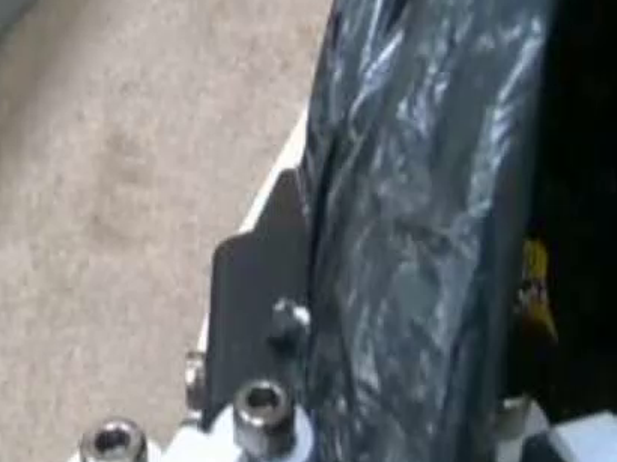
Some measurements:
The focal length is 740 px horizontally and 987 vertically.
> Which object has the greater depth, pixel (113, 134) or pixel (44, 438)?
Pixel (113, 134) lies farther out.
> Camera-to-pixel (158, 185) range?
21.5 inches, roughly.
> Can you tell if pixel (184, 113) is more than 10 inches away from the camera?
Yep
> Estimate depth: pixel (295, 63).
It's 23.1 inches away.
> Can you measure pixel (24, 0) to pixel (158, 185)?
That's roughly 9.4 inches.
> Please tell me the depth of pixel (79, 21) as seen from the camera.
25.7 inches, roughly.
